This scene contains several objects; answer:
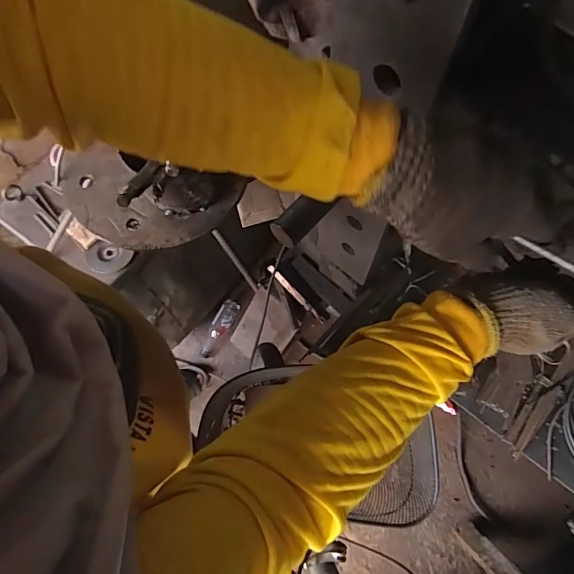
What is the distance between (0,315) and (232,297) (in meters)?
1.175

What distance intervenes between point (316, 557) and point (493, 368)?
0.566m

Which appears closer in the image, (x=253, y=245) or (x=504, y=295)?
(x=504, y=295)

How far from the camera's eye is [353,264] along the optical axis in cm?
81.9

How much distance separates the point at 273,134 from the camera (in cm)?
25.8

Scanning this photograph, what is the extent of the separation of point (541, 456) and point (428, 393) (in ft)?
2.381

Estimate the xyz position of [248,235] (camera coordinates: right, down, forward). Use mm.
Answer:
(-109, -145, 1312)

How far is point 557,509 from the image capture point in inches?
43.48

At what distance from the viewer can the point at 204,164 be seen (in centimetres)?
29.3

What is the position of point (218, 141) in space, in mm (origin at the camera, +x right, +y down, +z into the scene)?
(-40, -87, 272)

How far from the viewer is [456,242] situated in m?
0.291

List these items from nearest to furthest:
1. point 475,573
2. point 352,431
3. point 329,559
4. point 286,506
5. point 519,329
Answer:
point 286,506 < point 352,431 < point 519,329 < point 329,559 < point 475,573

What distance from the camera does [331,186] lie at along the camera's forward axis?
0.901ft

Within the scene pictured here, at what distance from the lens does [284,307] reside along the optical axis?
1152mm

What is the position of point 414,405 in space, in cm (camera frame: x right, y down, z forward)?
(9.8, 9.2, 31.8)

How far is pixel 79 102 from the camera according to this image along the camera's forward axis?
0.839 feet

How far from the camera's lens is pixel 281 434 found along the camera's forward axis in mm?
302

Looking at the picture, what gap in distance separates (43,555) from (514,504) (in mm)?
1324

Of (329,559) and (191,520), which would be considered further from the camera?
(329,559)

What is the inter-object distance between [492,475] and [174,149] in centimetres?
128.7

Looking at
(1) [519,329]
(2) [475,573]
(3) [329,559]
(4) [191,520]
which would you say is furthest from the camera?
(2) [475,573]

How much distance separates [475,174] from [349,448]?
19.9 centimetres
